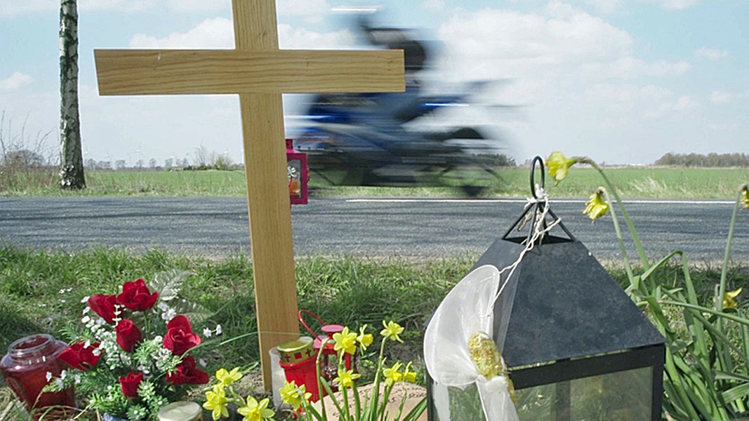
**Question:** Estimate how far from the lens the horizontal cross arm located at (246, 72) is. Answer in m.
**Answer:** 1.194

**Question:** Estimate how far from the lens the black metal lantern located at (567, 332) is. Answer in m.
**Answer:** 0.721

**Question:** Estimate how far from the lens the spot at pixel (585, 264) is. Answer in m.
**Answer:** 0.756

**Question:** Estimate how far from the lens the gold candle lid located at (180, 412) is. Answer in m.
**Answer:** 0.983

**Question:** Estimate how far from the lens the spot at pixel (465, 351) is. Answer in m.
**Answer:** 0.728

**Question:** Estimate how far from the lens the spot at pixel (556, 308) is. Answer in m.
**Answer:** 0.731

